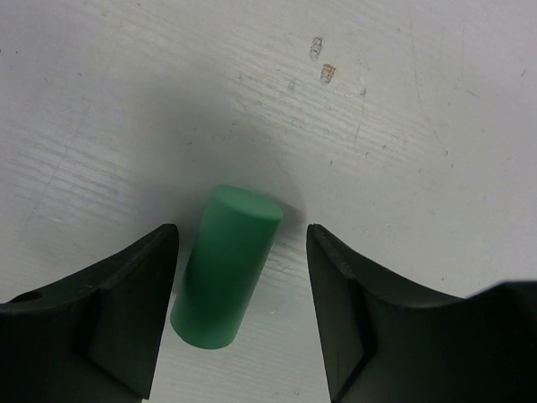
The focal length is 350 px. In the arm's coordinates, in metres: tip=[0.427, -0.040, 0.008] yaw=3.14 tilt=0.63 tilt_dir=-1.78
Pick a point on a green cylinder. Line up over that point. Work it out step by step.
Green cylinder: at (226, 270)
Spot straight below the gripper: (238, 248)
Error right in the image: about -0.007 m
Error up in the image: about -0.001 m
Image right, in the arm's axes = (cos(yaw), sin(yaw)) = (cos(3.14), sin(3.14)) = (-1.000, 0.002)
Image up, in the arm's axes = (-sin(yaw), cos(yaw)) = (-0.002, -1.000)
Move = error right * image right + error up * image up = -0.007 * (-1.000, 0.002) + (-0.001) * (-0.002, -1.000) = (0.007, 0.001) m
Target = tip + move = (0.427, -0.040) + (0.007, 0.001) = (0.434, -0.039) m
Distance to move = sqrt(0.007^2 + 0.001^2) = 0.007 m
Already lined up (within 0.02 m)? 0.007 < 0.02, so yes
